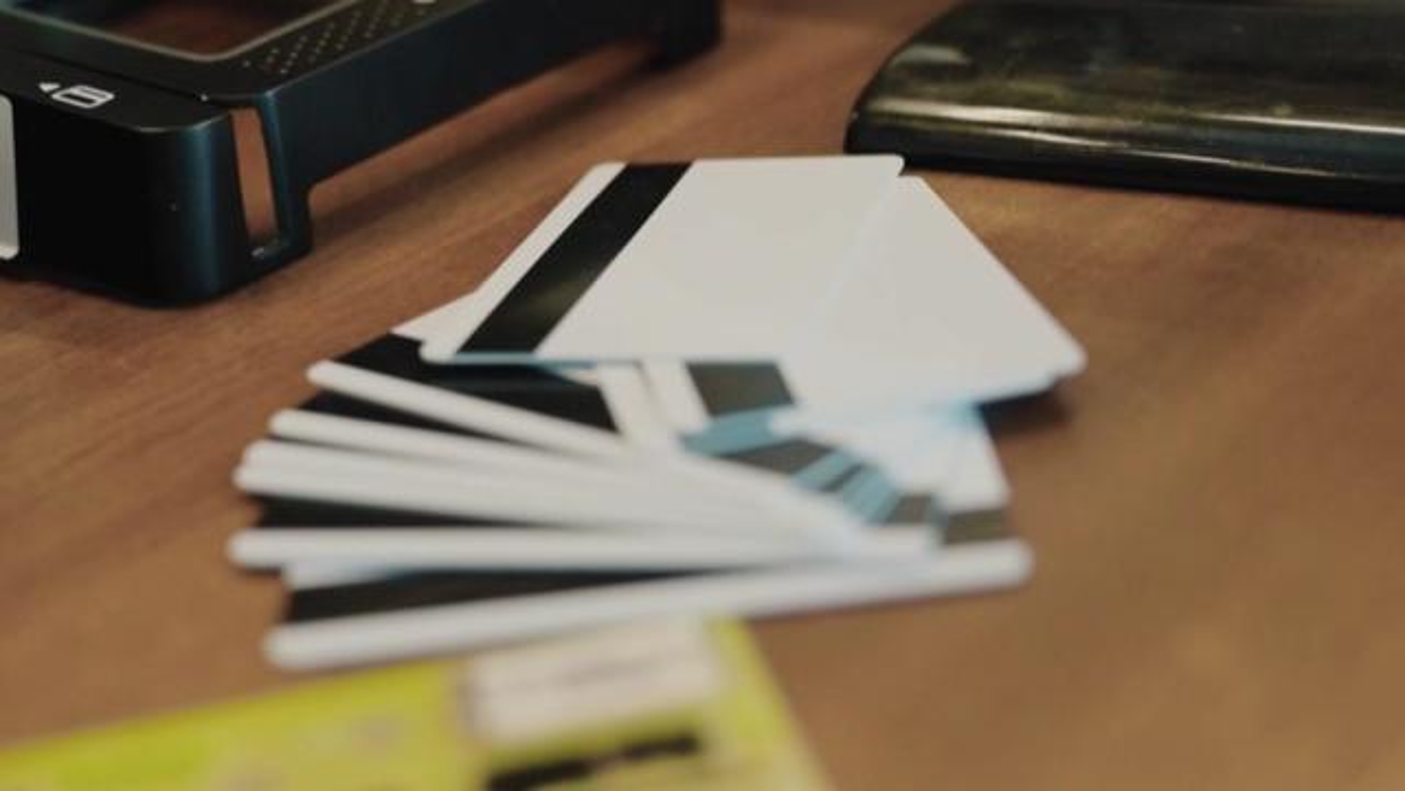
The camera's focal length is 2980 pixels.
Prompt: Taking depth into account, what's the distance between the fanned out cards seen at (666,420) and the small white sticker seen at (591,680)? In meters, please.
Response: roughly 0.05 meters

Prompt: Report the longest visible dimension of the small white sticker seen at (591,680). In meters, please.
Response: I'd guess 0.03 meters.

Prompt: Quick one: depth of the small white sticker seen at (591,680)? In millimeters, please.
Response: 329 millimeters, roughly.

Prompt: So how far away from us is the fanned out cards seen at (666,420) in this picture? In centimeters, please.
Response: Approximately 37 centimeters.

